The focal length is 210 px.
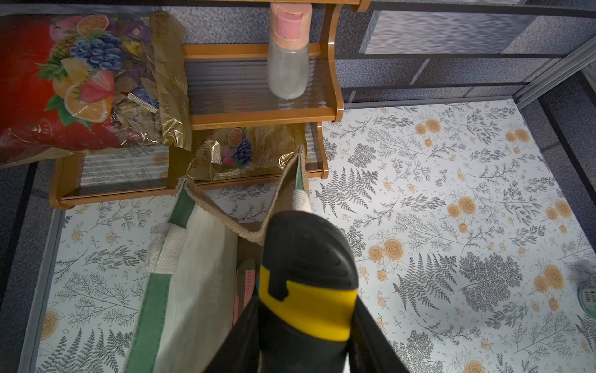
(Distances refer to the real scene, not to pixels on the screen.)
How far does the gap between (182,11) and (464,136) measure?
669 mm

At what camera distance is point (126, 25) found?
0.275 metres

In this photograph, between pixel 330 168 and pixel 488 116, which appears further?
pixel 488 116

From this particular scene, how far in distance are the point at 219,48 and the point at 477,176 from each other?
0.625 m

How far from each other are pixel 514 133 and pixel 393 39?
453mm

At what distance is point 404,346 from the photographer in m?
0.379

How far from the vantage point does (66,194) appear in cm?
37.2

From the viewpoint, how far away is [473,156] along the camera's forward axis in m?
0.535

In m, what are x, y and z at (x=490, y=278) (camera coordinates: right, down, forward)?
(0.398, 0.183, 0.438)

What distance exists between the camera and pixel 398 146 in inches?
20.35

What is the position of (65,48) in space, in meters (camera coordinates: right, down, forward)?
(-0.273, -0.148, 0.241)

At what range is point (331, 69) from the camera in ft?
1.087

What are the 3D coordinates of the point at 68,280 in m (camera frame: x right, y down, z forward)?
(-0.391, 0.149, 0.351)

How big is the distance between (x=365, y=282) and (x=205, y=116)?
15.34 inches

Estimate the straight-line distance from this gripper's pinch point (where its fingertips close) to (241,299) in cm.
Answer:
30.6

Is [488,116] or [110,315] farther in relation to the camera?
[488,116]

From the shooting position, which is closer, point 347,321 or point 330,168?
point 347,321

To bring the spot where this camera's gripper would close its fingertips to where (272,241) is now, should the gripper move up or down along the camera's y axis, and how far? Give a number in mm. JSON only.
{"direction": "up", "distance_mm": 31}

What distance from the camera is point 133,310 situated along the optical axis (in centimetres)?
34.8

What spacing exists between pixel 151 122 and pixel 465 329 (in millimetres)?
616

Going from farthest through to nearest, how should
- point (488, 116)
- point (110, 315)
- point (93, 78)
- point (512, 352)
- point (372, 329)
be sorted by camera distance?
point (488, 116) > point (512, 352) > point (110, 315) > point (93, 78) > point (372, 329)

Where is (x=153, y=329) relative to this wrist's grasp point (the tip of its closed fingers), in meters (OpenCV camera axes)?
(-0.117, 0.056, 0.070)

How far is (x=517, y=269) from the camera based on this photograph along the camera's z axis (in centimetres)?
45.2

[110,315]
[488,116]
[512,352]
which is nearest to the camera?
[110,315]

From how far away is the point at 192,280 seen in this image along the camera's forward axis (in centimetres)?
22.5

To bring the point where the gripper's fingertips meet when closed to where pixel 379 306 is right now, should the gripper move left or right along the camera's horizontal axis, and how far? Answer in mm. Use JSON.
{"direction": "right", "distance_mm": 148}

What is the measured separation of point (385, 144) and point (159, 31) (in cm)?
47.4
